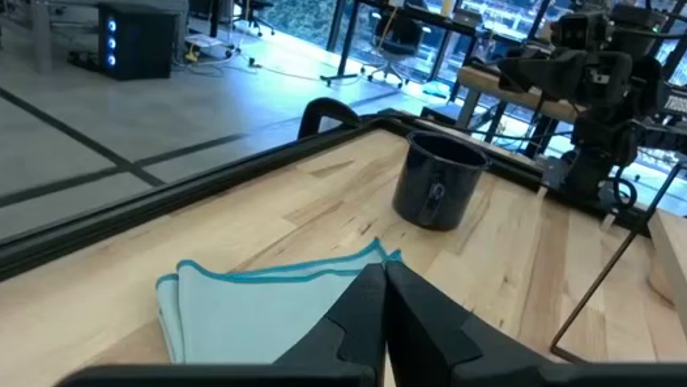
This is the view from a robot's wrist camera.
what is distance of the spot at pixel (404,17) to the camera
403cm, roughly.

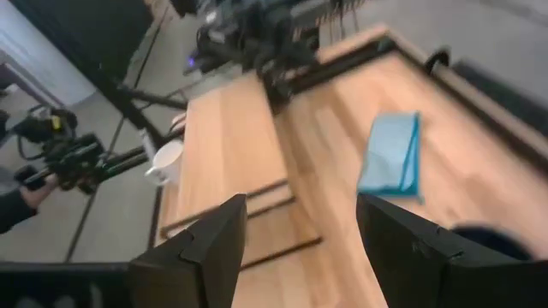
what is distance of the spot at pixel (388,292) to the camera
8cm, roughly.

